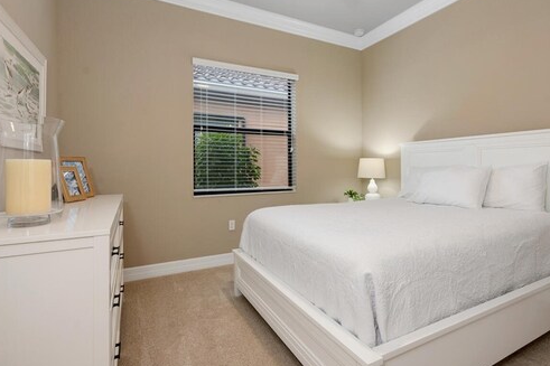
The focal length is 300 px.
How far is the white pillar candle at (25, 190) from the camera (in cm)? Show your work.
Edge pixels: (27, 158), (27, 216)
Actual size ≈ 20.7 cm
Size in the image = 216 − 158 = 58 px
Depth = focal length × actual size / size in the image = 300 × 20.7 / 58 = 107.1 cm
